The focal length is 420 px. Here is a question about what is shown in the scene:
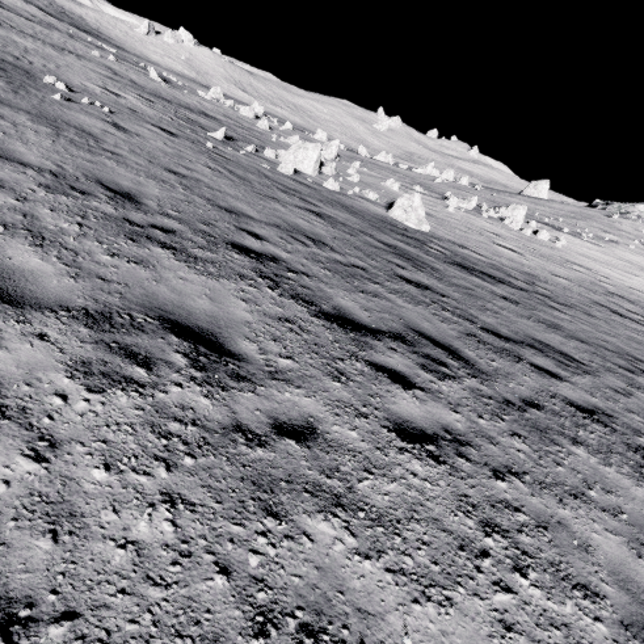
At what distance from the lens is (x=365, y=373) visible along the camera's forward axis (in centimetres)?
479

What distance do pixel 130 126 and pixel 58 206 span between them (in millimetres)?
8510

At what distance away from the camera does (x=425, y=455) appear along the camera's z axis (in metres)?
3.88

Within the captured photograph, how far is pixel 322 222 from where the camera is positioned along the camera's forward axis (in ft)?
37.0

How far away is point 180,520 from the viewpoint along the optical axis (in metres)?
2.28

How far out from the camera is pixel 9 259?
375 cm

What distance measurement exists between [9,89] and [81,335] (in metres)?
10.7

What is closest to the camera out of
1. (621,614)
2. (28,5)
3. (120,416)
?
(120,416)

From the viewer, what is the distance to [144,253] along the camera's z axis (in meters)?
5.09

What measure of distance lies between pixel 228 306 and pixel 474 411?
3.14m

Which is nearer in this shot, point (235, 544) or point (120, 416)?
point (235, 544)

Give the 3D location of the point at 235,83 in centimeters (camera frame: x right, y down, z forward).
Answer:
(-1603, -4341, 7624)

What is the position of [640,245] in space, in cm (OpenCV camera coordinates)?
(2829, -675, 4043)

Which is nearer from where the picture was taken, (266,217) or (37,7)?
(266,217)

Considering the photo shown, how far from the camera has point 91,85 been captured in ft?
53.5

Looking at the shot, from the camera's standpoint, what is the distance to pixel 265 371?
395 centimetres

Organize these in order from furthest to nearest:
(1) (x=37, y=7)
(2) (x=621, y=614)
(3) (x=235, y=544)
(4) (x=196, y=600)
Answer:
(1) (x=37, y=7) > (2) (x=621, y=614) > (3) (x=235, y=544) > (4) (x=196, y=600)

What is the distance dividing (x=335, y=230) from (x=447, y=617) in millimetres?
9506

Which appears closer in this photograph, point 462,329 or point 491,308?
point 462,329

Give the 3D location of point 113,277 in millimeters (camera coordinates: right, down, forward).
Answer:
(-2211, -469, 4264)

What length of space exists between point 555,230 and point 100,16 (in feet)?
268

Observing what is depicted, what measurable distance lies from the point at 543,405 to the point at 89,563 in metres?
6.05

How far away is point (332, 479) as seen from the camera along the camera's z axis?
10.1 feet
